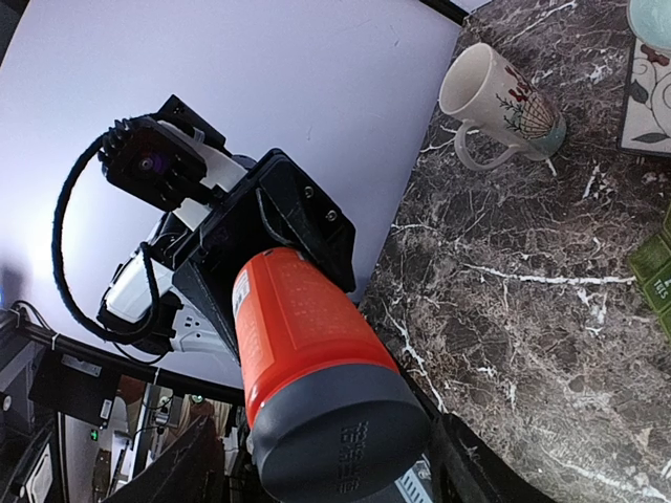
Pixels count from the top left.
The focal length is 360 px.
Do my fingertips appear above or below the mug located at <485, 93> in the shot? Below.
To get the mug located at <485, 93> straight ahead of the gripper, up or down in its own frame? Up.
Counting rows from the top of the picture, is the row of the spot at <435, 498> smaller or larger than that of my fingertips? Larger.
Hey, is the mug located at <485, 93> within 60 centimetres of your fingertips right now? Yes.
